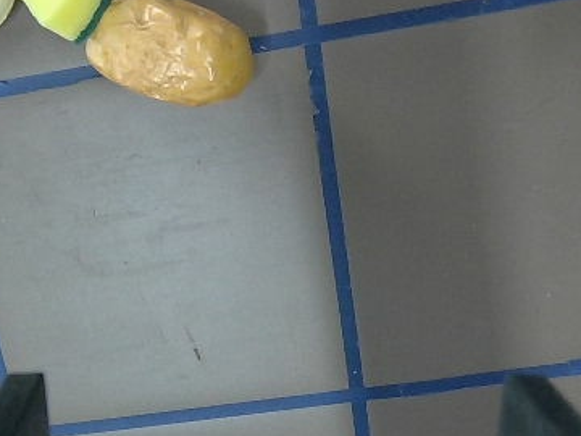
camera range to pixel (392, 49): 446 millimetres
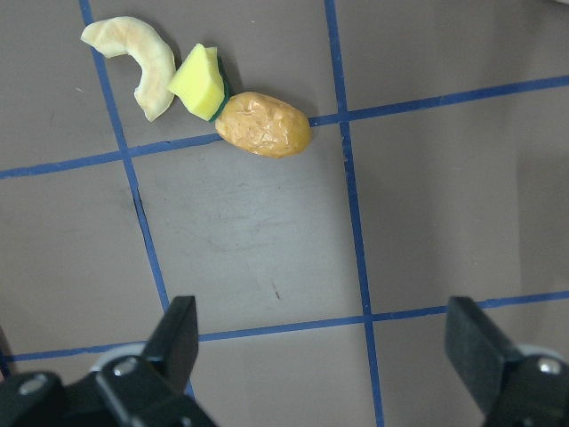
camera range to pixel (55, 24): 422 millimetres
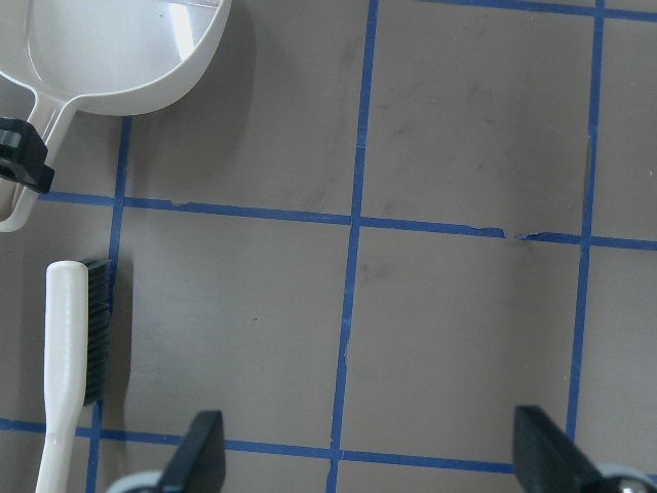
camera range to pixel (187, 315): 487 millimetres
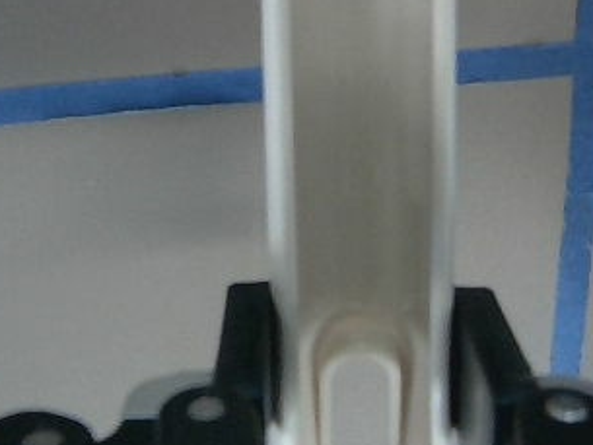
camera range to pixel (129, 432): 111 millimetres
